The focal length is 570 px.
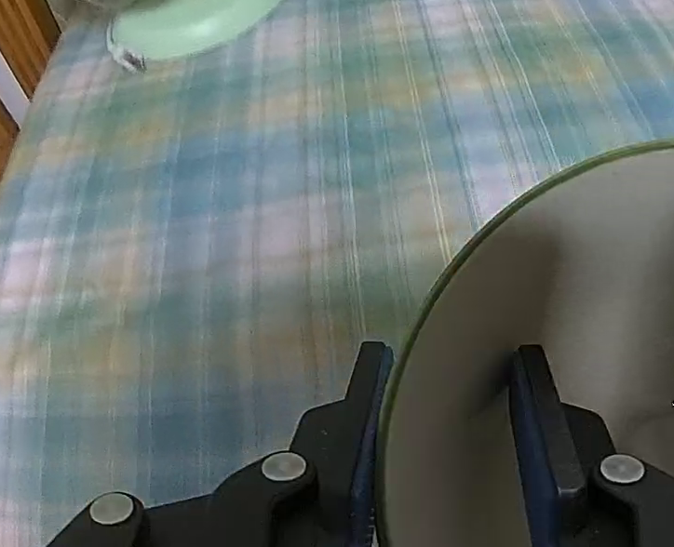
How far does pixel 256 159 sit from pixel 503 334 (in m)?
0.287

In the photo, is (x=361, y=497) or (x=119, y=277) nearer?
(x=361, y=497)

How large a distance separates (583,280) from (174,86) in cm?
39.1

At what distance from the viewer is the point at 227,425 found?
0.930 ft

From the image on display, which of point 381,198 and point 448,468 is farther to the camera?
point 381,198

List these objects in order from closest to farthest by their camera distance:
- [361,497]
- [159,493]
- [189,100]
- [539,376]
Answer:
[361,497] → [539,376] → [159,493] → [189,100]

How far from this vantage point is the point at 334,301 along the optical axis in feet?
1.013

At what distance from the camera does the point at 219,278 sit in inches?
12.94

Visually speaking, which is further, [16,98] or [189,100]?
[16,98]

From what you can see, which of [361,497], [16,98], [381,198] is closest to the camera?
[361,497]

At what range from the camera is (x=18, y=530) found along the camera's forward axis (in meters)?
0.267

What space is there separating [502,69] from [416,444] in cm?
34.8

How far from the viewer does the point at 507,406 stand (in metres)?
0.114

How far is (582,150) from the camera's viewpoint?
33.3 cm

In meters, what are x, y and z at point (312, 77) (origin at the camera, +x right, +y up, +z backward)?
(-0.021, 0.142, -0.404)

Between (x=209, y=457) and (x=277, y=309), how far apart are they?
0.088 m

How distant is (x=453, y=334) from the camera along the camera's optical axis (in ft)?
0.344

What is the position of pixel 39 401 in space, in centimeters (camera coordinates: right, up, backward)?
(-18.1, -7.9, -30.6)

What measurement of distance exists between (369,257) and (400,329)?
4.8 centimetres

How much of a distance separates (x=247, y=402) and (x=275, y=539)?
220 millimetres

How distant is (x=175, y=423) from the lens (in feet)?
0.946

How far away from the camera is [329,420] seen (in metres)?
0.099

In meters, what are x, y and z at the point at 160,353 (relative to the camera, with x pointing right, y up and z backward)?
(-0.100, -0.046, -0.311)
